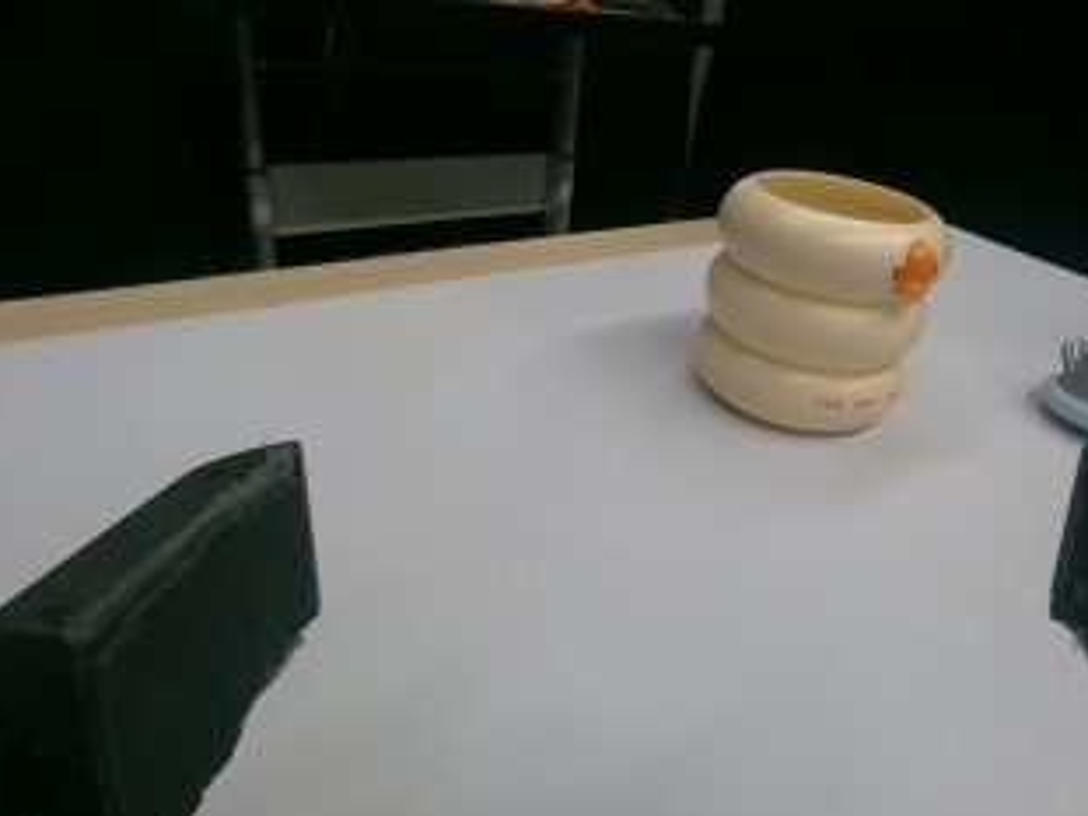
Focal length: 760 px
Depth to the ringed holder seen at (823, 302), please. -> 31.7 centimeters
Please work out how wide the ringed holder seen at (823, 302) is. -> 9.7 centimeters
